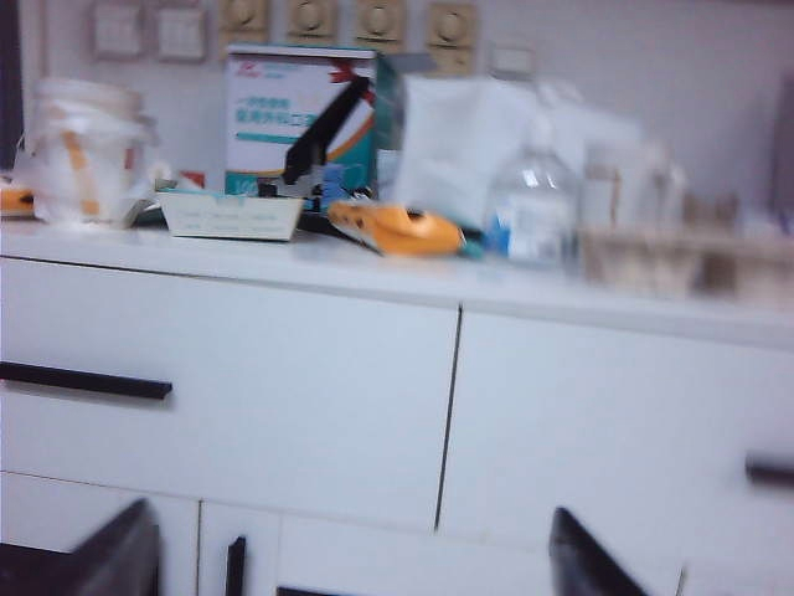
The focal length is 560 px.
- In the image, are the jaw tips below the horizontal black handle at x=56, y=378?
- Yes.
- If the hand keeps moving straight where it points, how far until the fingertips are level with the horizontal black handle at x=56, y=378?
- 28.4 centimetres.
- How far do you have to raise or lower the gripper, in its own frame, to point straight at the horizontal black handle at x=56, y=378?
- Down: 21.1 centimetres.
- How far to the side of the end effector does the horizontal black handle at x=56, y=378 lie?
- Left: 27.5 centimetres.
